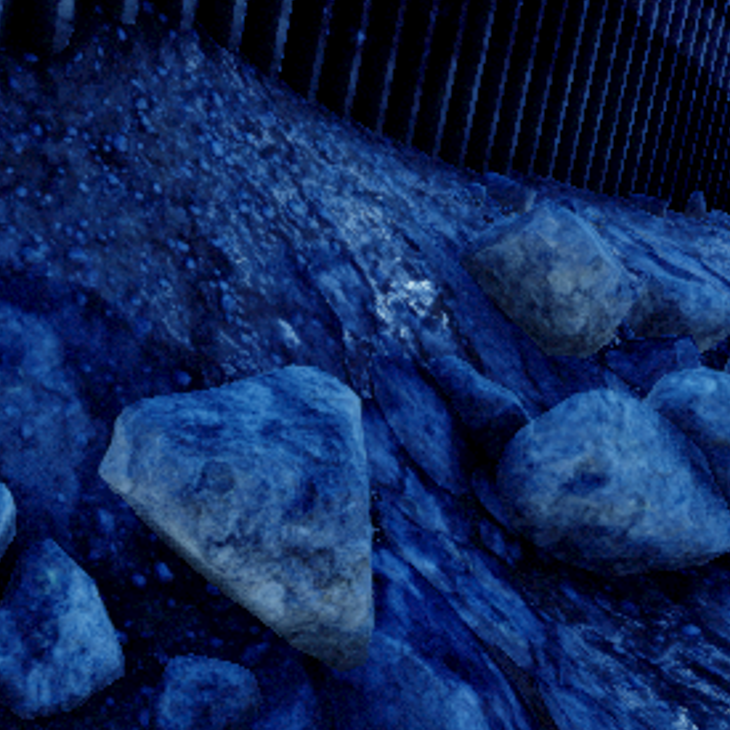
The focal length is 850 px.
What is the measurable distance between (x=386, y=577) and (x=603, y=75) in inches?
378

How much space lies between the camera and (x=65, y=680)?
2670mm

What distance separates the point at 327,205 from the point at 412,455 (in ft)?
6.67

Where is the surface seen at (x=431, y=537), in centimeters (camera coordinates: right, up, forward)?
(29, -83, 425)

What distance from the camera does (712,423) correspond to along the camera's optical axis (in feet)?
18.0

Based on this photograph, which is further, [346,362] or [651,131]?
[651,131]

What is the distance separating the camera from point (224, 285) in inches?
186

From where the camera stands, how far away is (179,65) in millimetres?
5782

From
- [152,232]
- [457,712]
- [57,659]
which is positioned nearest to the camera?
[57,659]

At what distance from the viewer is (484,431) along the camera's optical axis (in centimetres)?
518

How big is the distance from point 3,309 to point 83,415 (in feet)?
2.24

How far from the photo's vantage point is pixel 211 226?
4987mm

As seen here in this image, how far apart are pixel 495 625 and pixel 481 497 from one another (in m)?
1.00

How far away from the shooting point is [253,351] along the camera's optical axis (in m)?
4.52

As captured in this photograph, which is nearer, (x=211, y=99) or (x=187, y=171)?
(x=187, y=171)

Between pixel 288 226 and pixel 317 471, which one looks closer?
pixel 317 471

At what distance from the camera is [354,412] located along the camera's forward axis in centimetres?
348

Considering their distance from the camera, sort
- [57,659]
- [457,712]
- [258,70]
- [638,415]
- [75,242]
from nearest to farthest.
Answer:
[57,659] → [457,712] → [75,242] → [638,415] → [258,70]

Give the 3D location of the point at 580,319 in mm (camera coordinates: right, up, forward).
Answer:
(1388, 316, 6087)

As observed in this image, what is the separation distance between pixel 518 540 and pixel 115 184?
118 inches

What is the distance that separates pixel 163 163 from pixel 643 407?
3178mm

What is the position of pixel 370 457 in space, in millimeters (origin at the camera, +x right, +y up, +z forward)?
(-4, -476, 4495)

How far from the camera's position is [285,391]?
3.33 meters
